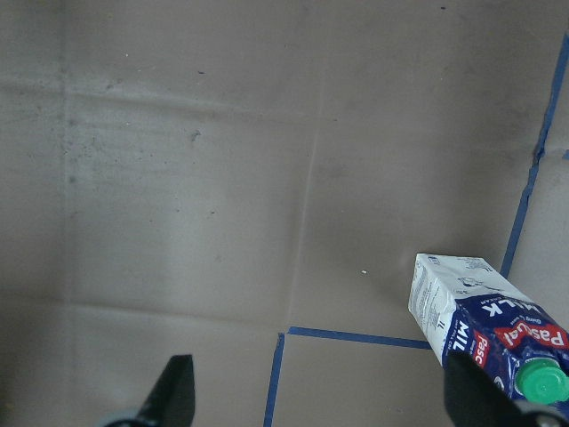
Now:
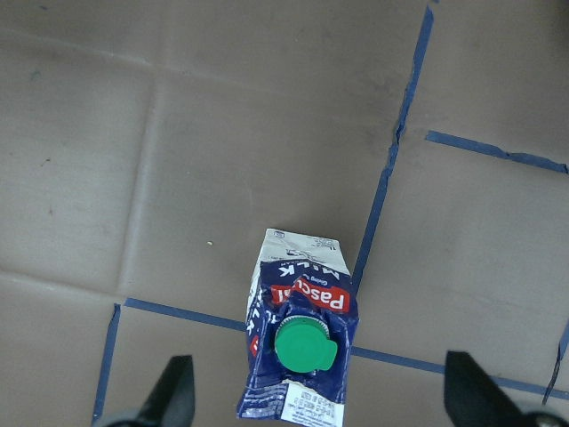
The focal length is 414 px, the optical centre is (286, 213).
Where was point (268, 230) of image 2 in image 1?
[419, 256]
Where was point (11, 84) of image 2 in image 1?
[174, 147]
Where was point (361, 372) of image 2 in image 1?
hidden
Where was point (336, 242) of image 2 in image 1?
[483, 260]
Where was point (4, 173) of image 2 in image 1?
[172, 228]
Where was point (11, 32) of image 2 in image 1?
[171, 99]
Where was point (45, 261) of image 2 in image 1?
[214, 302]
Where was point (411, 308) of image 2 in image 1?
[550, 311]
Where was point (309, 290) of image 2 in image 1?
[530, 330]
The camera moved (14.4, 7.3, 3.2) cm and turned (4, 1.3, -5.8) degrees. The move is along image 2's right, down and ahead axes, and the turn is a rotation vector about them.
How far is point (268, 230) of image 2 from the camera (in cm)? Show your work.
In image 1: (419, 256)
Lens distortion: small
Without the rotation = (419, 256) rotated by (-4, -1.3, 5.8) degrees = (404, 298)
Disparity in x = 404 - 268 = 136 px
Pixels from centre = 404 - 286 = 118 px
Depth = (focal length * move right - pixels from centre * move ahead) / disparity = (414 * 14.4 - 118 * 3.2) / 136 = (5961.6 - 377.6) / 136 = 5584 / 136 = 41.1 cm
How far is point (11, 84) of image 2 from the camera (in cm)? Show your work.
In image 1: (174, 147)
Lens distortion: small
Without the rotation = (174, 147) rotated by (-4, -1.3, 5.8) degrees = (171, 165)
Disparity in x = 171 - 11 = 160 px
Pixels from centre = 171 - 286 = -115 px
Depth = (focal length * move right - pixels from centre * move ahead) / disparity = (414 * 14.4 - (-115) * 3.2) / 160 = (5961.6 - (-368)) / 160 = 6329.6 / 160 = 39.6 cm
